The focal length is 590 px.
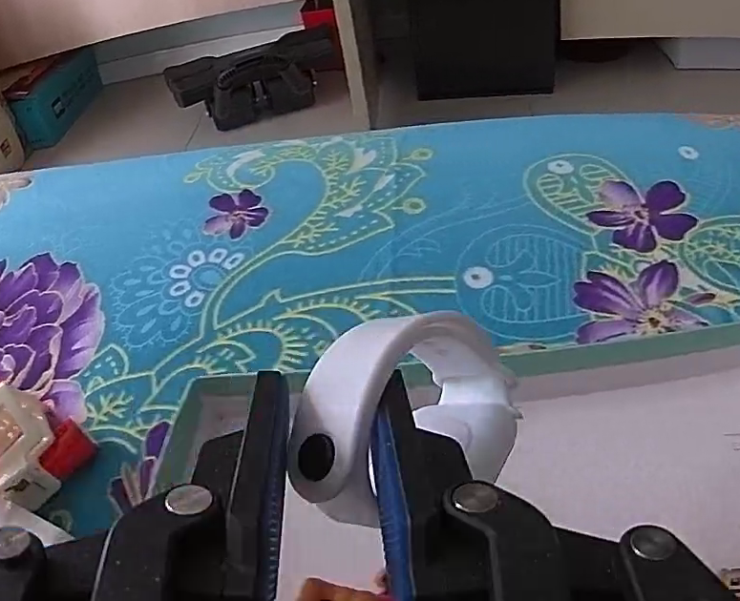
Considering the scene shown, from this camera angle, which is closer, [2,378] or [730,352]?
[730,352]

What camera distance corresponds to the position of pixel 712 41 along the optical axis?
117.4 centimetres

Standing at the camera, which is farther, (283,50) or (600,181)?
(283,50)

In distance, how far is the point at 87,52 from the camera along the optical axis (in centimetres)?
154.1

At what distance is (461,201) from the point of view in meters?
0.34

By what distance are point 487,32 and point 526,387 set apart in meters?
1.11

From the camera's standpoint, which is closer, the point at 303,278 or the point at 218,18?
the point at 303,278

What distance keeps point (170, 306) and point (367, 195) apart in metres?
0.14

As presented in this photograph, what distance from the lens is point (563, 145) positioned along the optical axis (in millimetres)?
363

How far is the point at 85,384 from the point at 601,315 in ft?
0.89

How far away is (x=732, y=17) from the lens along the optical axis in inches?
42.15

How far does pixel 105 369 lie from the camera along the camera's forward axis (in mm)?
295

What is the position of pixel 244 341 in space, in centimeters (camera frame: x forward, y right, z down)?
(29.8, -6.4, 2.2)

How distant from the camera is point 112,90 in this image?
1.61 meters

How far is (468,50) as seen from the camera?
1.19 metres

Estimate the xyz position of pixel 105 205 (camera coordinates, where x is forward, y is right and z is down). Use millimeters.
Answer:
(399, -196, -68)

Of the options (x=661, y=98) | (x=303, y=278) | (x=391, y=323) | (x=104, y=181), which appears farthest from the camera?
(x=661, y=98)

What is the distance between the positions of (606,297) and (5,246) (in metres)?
0.42

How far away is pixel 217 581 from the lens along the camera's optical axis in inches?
2.64

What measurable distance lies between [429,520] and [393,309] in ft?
0.73

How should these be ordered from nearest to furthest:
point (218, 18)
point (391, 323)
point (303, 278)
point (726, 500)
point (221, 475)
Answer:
point (221, 475), point (391, 323), point (726, 500), point (303, 278), point (218, 18)

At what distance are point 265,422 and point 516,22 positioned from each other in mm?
1243

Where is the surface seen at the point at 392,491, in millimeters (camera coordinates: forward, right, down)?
(85, 4, 29)
